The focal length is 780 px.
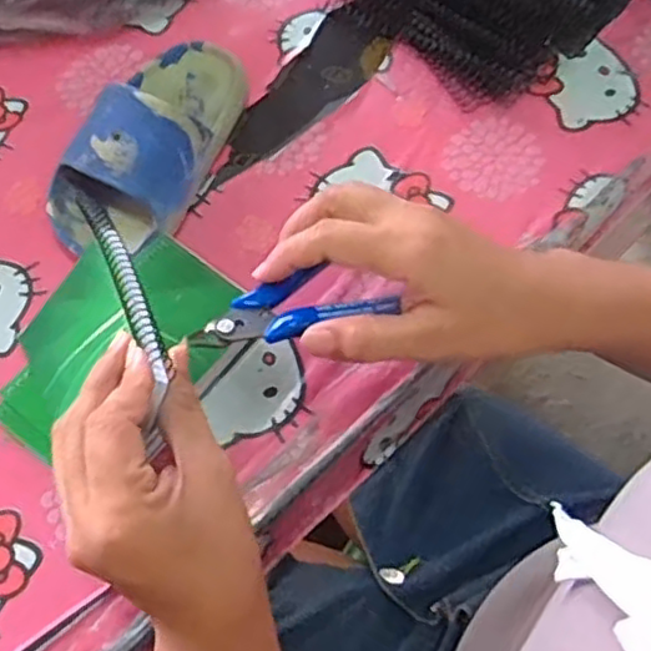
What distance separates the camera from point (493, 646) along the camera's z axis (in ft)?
1.214

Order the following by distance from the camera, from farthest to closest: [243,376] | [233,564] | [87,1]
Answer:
[87,1] → [243,376] → [233,564]

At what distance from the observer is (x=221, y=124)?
1.687ft

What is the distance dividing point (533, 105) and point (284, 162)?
17.6 cm

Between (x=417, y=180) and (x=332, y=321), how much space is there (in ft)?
0.633

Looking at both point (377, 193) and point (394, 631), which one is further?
point (394, 631)

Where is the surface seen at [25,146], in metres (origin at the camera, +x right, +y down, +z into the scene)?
(-0.202, -0.121, 0.507)

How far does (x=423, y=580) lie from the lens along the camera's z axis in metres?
0.552

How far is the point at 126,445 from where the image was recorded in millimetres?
290

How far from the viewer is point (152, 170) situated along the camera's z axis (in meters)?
0.453

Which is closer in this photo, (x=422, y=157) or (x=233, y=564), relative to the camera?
(x=233, y=564)

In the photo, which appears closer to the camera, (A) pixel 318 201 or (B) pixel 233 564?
(B) pixel 233 564

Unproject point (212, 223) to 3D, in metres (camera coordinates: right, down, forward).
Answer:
(-0.072, -0.065, 0.491)

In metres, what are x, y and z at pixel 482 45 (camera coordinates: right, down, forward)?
(0.107, -0.192, 0.537)

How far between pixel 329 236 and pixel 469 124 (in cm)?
23.3

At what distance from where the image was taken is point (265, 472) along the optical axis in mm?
424

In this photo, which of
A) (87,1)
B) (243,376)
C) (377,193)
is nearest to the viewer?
(377,193)

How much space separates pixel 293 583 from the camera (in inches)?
22.53

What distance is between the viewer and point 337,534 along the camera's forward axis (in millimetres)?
651

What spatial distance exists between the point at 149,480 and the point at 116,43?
1.231 feet

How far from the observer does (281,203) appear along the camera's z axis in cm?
50.1

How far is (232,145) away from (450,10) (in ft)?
0.594

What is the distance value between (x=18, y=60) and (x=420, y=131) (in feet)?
0.954
